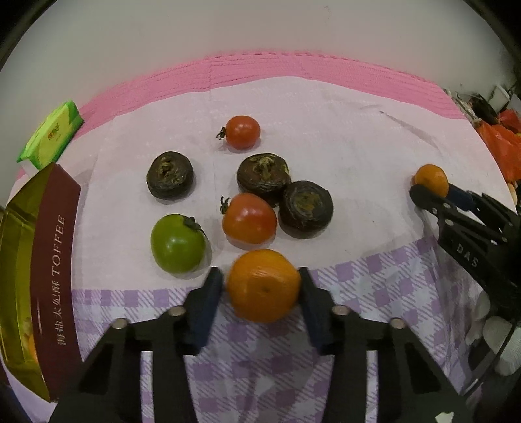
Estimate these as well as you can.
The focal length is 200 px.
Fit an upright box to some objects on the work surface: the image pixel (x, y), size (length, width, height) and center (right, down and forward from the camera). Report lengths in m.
green tomato: [178, 243]; [0.032, 0.030, 0.033]; [-0.048, 0.023, 0.116] m
red tomato: [248, 218]; [0.032, 0.028, 0.027]; [-0.007, 0.008, 0.127] m
dark brown mangosteen: [306, 207]; [0.034, 0.032, 0.021]; [0.030, 0.000, 0.134] m
dark brown mangosteen: [170, 176]; [0.036, 0.035, 0.024]; [-0.070, -0.026, 0.146] m

